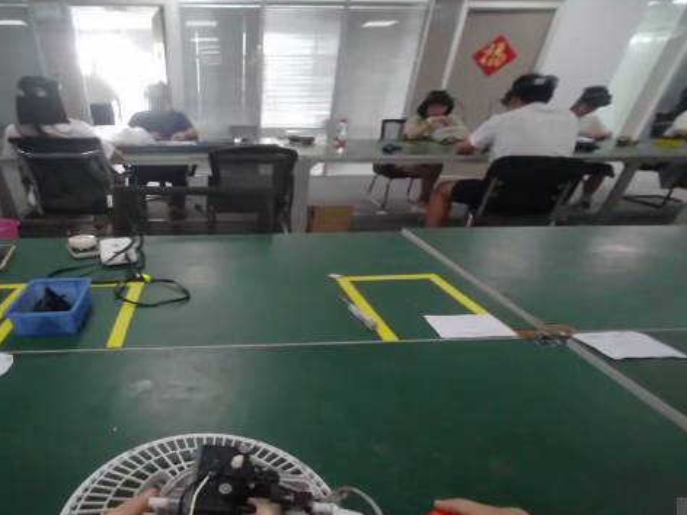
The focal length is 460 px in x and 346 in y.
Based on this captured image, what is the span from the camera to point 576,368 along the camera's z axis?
628mm

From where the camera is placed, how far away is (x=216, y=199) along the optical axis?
2830 mm

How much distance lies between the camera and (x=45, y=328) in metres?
0.56

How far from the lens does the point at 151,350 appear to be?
1.841 feet

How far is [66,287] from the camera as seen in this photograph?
64.3 centimetres

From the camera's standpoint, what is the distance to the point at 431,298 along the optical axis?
81.2cm

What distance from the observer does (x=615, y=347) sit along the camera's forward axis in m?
0.70

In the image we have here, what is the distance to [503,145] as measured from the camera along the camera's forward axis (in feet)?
8.82

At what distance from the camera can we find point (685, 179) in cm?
427.2

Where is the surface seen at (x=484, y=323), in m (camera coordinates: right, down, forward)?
(0.200, 0.134, 0.738)
